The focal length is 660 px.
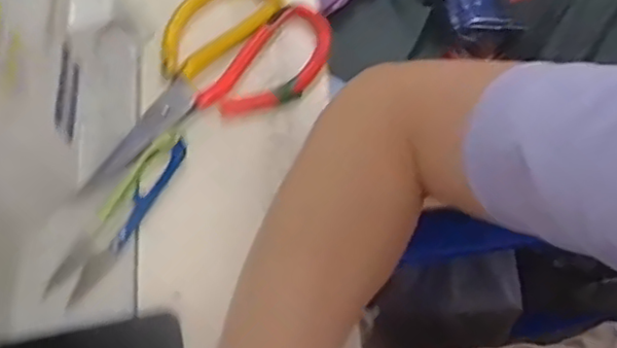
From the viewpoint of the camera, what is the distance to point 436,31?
70.0cm

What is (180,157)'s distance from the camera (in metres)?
0.40

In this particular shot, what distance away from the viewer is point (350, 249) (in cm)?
35.6

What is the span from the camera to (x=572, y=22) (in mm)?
652

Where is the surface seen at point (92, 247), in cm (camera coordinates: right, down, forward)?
(-12.6, 4.3, 38.3)

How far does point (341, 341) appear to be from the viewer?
0.35 m

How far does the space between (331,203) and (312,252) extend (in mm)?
29

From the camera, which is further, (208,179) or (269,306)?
(208,179)

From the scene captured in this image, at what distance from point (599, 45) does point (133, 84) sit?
0.46 m

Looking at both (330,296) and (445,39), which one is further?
(445,39)

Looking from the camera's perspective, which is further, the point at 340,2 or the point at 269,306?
the point at 340,2

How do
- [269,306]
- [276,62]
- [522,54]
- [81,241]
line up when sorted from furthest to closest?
[522,54], [276,62], [81,241], [269,306]

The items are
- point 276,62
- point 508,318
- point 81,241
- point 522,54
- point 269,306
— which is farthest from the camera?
point 508,318

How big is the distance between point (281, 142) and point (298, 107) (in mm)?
27

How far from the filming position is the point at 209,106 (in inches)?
16.33

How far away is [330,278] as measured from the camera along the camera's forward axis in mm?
355

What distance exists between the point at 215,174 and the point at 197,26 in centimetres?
11.8

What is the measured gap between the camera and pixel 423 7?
70.6 cm

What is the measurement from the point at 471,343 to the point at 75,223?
615 millimetres

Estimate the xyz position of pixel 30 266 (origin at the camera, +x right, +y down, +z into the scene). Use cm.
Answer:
(-15.9, 5.2, 37.6)

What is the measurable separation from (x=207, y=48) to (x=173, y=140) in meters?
0.07

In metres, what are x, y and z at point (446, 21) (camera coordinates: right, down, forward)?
(0.145, -0.160, 0.691)

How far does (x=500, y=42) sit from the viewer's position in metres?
0.68
